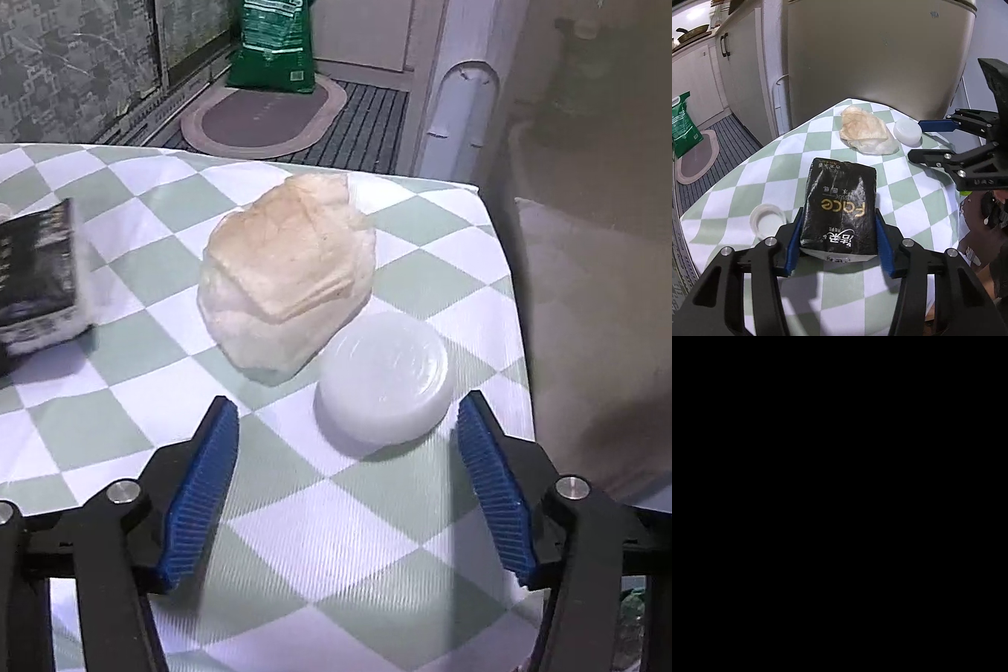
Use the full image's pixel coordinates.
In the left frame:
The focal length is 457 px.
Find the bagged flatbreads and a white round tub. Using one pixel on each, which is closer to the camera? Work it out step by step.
Bagged flatbreads: at (288, 264), depth ≈ 14.5 cm
White round tub: at (382, 379), depth ≈ 12.5 cm
Comparison: 12.5 < 14.5
Closer: white round tub
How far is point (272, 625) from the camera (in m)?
0.08
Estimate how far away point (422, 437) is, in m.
0.12
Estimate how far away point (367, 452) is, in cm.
12.0
